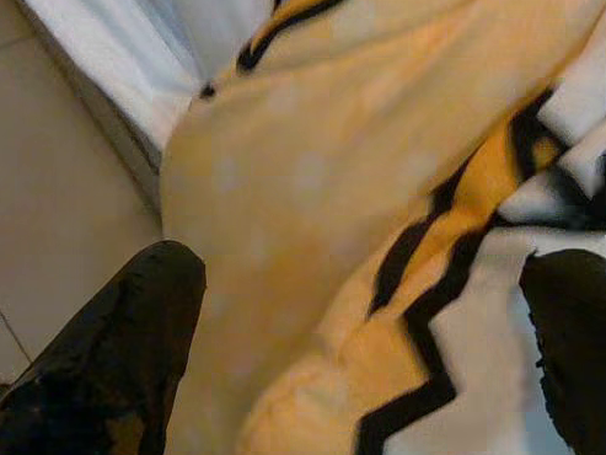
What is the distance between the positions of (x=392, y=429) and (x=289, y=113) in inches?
3.65

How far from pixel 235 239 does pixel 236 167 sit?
0.024 metres

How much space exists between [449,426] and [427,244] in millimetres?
43

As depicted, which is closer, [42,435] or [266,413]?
[42,435]

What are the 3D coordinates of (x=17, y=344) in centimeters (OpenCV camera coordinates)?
(-39.0, 16.1, 69.7)

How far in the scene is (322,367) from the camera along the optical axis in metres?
0.107

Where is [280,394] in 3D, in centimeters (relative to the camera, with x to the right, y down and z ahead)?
(-0.5, 3.6, 10.6)

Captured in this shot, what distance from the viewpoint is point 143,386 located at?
71 millimetres

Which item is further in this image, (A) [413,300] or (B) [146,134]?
(B) [146,134]

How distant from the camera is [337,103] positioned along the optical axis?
14.2 cm

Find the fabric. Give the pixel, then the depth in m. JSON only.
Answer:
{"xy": [342, 186], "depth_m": 0.142}

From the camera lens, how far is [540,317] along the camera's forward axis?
90 mm

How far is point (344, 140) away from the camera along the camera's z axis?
14.1cm

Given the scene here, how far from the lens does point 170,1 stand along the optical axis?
22.7cm

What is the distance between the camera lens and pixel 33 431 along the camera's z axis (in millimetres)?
55

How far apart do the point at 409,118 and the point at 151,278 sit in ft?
0.278

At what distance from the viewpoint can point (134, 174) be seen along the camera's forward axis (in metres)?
0.777

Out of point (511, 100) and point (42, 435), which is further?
point (511, 100)
